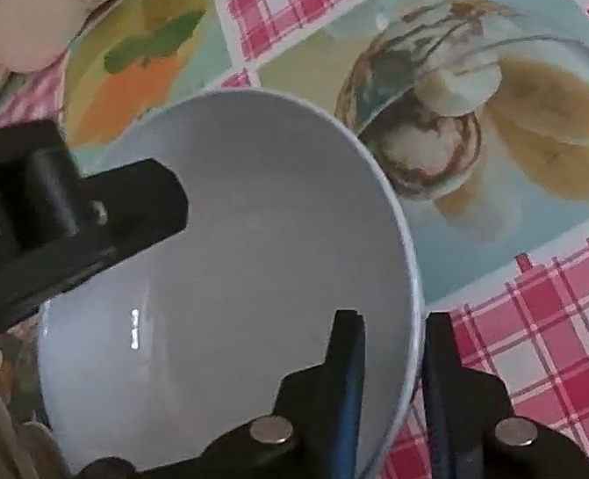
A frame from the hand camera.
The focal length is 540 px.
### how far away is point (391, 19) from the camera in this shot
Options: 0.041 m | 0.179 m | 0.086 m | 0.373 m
0.179 m

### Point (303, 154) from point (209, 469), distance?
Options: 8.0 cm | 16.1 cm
8.0 cm

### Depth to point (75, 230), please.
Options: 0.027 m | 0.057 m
0.057 m

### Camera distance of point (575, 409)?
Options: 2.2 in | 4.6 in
4.6 in

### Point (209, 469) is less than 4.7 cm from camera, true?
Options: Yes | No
No

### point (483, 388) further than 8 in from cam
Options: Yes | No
No

